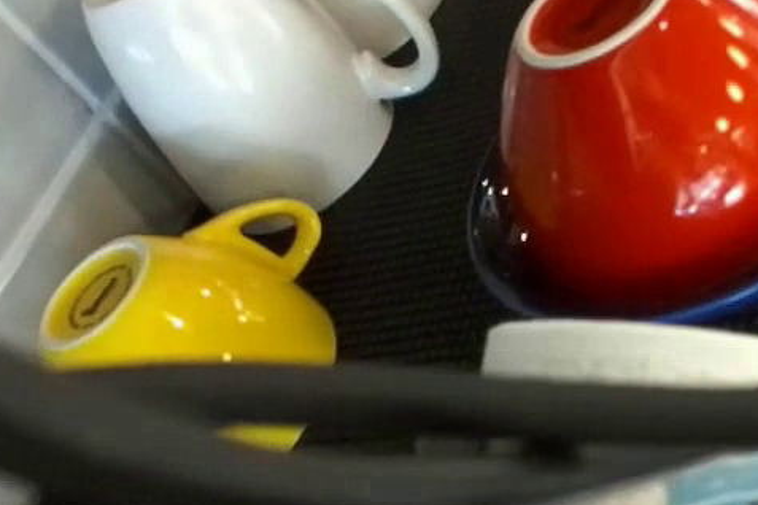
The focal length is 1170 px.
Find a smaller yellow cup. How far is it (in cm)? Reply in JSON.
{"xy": [172, 299], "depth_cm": 35.0}
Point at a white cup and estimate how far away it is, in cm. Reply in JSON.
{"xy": [250, 84], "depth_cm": 41.6}
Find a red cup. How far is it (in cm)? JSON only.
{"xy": [672, 119], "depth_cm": 28.1}
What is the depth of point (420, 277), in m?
0.382
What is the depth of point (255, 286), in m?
0.371
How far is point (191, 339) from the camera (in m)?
0.348
